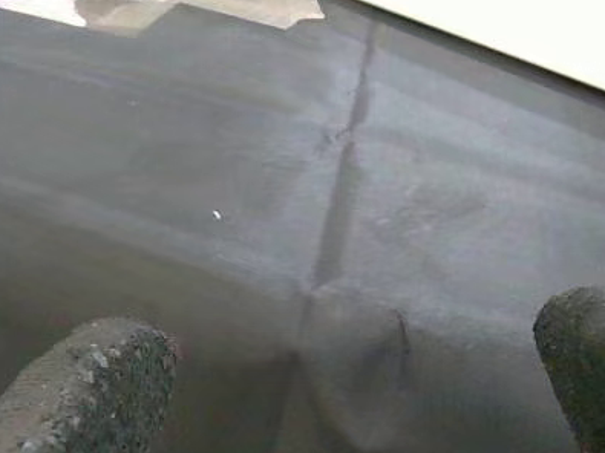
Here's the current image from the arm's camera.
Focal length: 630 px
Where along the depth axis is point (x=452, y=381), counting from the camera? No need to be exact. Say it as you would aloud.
sixteen centimetres
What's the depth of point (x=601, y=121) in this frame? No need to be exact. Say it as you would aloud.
twenty-six centimetres
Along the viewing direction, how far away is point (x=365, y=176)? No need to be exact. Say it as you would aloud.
twenty-one centimetres
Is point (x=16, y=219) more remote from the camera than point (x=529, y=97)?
no
